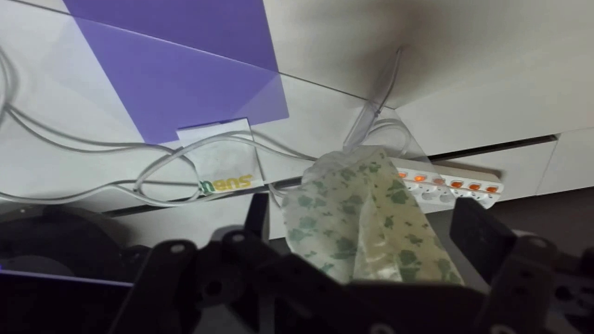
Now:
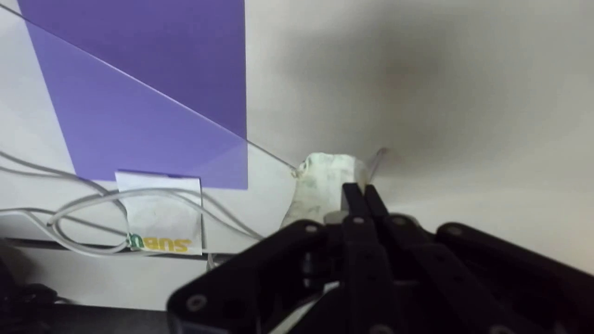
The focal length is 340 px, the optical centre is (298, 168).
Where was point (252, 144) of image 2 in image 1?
[285, 74]
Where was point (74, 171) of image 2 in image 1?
[143, 140]
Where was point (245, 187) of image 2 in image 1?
[286, 115]
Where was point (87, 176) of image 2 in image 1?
[155, 141]
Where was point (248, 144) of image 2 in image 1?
[281, 76]
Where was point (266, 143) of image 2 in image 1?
[295, 69]
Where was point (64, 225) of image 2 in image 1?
[145, 189]
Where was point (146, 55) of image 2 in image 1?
[177, 17]
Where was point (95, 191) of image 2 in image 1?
[164, 152]
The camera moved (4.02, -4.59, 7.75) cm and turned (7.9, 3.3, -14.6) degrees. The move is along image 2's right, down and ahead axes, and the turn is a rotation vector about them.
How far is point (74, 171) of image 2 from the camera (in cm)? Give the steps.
Same point in image 1: (143, 140)
Lens distortion: small
Without the rotation = (143, 140) rotated by (-7.9, -3.3, 14.6) degrees = (127, 145)
Parallax in x = 127 - 74 = 53 px
Pixels from centre = 127 - 298 = -171 px
Depth = (focal length · move right - pixels from centre · move ahead) / parallax = (340 · 4.02 - (-171) · 7.75) / 53 = (1366.8 - (-1325.25)) / 53 = 2692.05 / 53 = 50.8 cm
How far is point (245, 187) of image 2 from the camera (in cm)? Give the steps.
Same point in image 1: (286, 115)
Lens distortion: small
Without the rotation = (286, 115) rotated by (-7.9, -3.3, 14.6) degrees = (275, 158)
Parallax in x = 275 - 245 = 30 px
Pixels from centre = 275 - 298 = -23 px
Depth = (focal length · move right - pixels from centre · move ahead) / parallax = (340 · 4.02 - (-23) · 7.75) / 30 = (1366.8 - (-178.25)) / 30 = 1545.05 / 30 = 51.5 cm
